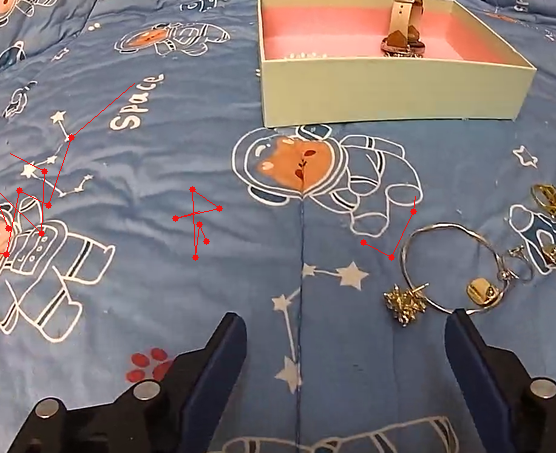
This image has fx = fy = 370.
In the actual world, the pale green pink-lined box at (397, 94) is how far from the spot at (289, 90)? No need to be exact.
7 centimeters

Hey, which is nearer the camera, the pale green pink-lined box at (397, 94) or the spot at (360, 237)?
the spot at (360, 237)

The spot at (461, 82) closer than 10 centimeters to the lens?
no

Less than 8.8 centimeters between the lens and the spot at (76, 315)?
no

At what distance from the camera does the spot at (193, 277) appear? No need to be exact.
16 centimeters

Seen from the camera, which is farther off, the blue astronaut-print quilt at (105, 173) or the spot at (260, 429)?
the blue astronaut-print quilt at (105, 173)

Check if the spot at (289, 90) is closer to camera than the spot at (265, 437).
no

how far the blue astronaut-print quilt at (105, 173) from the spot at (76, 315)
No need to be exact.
9 centimeters

